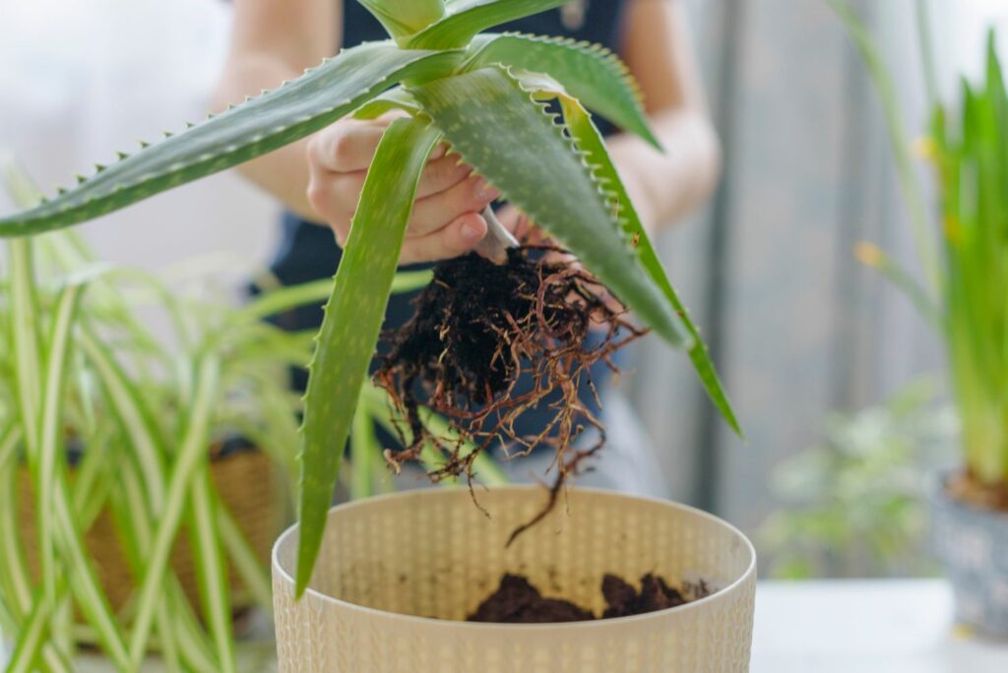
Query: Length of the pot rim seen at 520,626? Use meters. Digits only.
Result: 0.180
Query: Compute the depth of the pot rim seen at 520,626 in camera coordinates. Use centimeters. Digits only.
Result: 55.1
